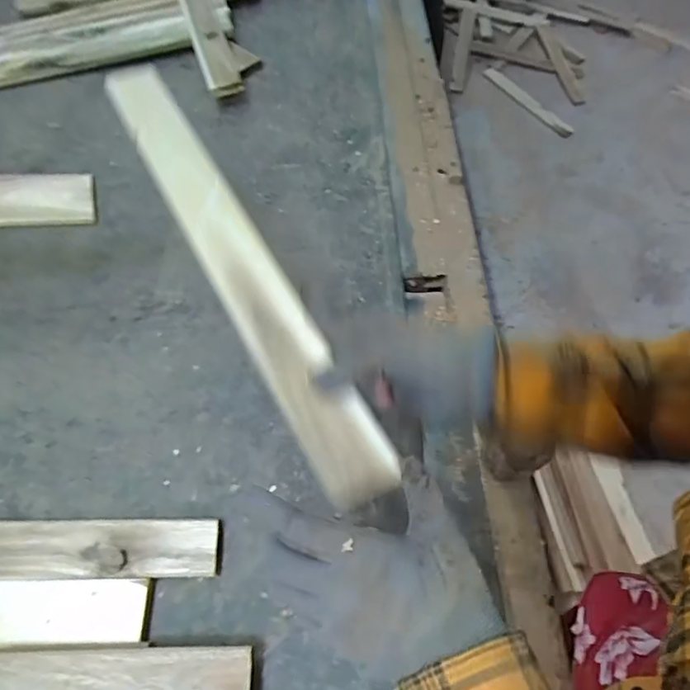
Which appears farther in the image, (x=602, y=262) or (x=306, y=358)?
(x=602, y=262)

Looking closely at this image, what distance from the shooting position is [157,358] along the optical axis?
0.585m

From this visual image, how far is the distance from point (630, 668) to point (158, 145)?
516 mm

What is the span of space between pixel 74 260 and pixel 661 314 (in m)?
1.621

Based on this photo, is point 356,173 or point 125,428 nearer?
point 125,428

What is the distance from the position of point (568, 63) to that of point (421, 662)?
2547mm

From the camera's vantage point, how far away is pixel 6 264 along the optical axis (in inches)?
25.56

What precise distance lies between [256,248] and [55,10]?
0.780m

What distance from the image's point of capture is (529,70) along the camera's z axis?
2.105 m

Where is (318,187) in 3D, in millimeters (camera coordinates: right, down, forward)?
(-37, -217, 726)

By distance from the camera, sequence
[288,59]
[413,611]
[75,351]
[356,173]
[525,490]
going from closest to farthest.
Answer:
[413,611], [525,490], [75,351], [356,173], [288,59]

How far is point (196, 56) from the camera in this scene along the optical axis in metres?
0.826

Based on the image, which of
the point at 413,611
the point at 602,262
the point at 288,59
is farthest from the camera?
the point at 602,262

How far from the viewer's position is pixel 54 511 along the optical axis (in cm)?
51.2

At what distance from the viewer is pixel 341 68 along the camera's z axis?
2.739 ft

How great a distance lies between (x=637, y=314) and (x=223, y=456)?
149.4 centimetres

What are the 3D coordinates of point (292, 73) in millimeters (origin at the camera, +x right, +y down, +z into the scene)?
(-84, -438, 848)

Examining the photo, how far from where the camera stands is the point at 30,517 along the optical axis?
51.0cm

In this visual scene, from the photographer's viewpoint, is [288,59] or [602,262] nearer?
[288,59]

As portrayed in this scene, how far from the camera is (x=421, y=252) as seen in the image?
0.672 meters

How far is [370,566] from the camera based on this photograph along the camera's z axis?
26.3 centimetres

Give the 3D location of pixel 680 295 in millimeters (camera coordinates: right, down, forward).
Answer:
(1054, -154, 1656)

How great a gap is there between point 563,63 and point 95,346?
232.8 cm
